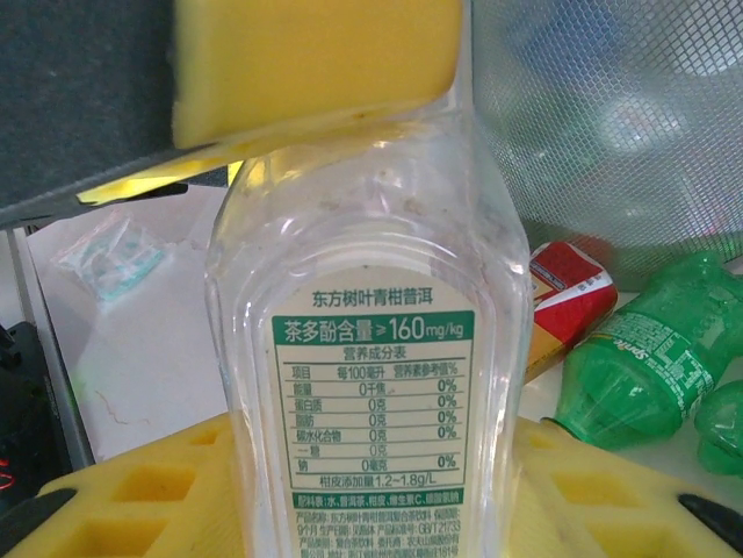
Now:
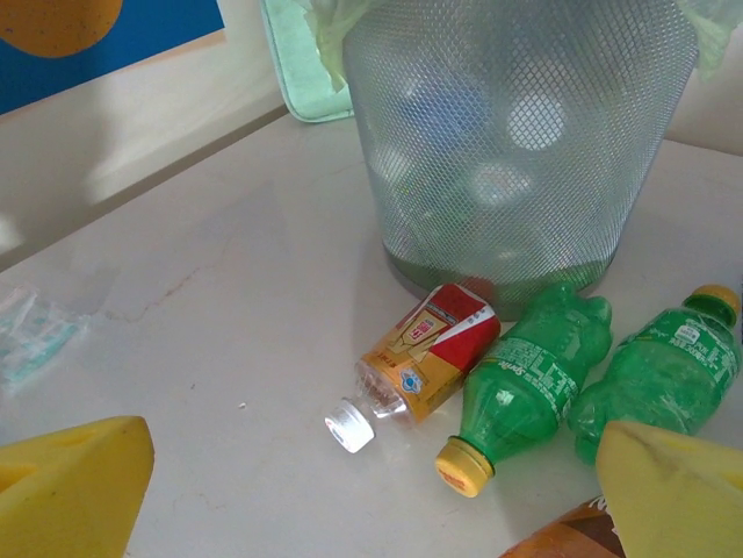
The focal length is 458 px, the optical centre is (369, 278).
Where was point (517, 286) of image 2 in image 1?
[643, 251]
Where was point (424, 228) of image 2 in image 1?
[535, 171]
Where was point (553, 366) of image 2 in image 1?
[685, 354]
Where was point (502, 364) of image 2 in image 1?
[618, 343]
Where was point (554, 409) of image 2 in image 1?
[680, 405]
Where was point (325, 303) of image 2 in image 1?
hidden
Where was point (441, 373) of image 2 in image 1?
[540, 344]
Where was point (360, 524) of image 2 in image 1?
hidden
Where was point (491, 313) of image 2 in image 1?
[608, 280]
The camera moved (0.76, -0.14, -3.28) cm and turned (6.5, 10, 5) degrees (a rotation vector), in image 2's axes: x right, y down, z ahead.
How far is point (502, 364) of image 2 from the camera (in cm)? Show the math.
In image 1: (618, 343)
Lens distortion: small
With the camera's turn undone = (618, 343) rotated by (-6.5, -10, -5) degrees = (533, 373)
Parallax in x = 533 - 502 = 31 px
Pixels from centre = 533 - 369 = 164 px
Depth = (focal length * move right - pixels from centre * move ahead) / parallax = (458 * 0.76 - 164 * (-3.28)) / 31 = (348.08 - (-537.92)) / 31 = 886 / 31 = 28.6 cm
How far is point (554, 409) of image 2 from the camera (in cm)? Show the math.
In image 1: (680, 405)
Lens distortion: small
With the camera's turn undone = (680, 405) rotated by (-6.5, -10, -5) degrees = (594, 425)
Parallax in x = 594 - 554 = 40 px
Pixels from centre = 594 - 369 = 225 px
Depth = (focal length * move right - pixels from centre * move ahead) / parallax = (458 * 0.76 - 225 * (-3.28)) / 40 = (348.08 - (-738)) / 40 = 1086.08 / 40 = 27.2 cm
